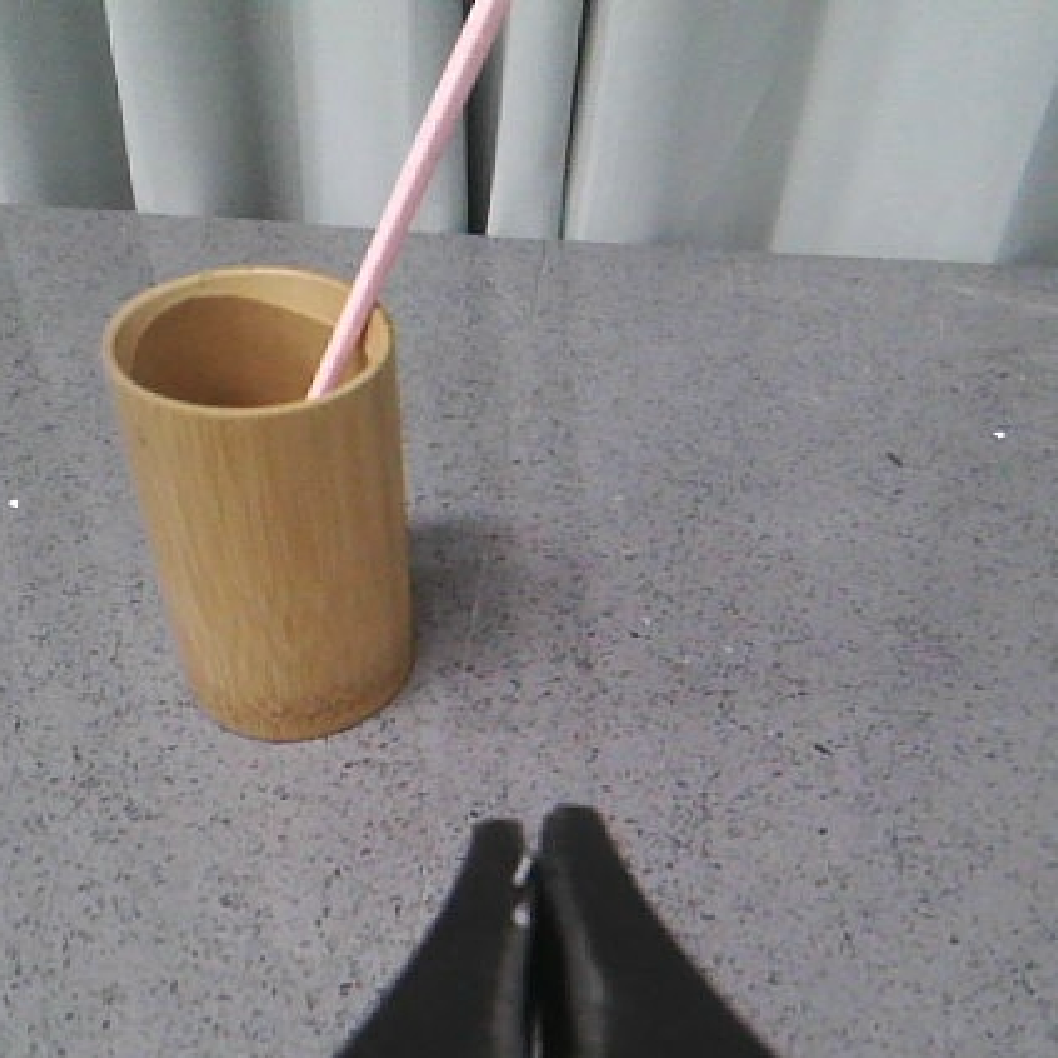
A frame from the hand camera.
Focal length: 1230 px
[request] Jaw opening for the tan bamboo cylinder holder located at (261, 513) (cm)? No need to be exact.
[reply] The estimated width of the tan bamboo cylinder holder located at (261, 513) is 7 centimetres.
[request] What would the tan bamboo cylinder holder located at (261, 513) measure tip to tip (cm)? No need to be exact.
[reply] The estimate for the length of the tan bamboo cylinder holder located at (261, 513) is 15 centimetres.
[request] If you measured straight from the tan bamboo cylinder holder located at (261, 513) to the thin pink chopstick located at (411, 191) with a ruler, what would you get (cm)? No need to be exact.
[reply] The 3D distance between the tan bamboo cylinder holder located at (261, 513) and the thin pink chopstick located at (411, 191) comes to 10 centimetres.
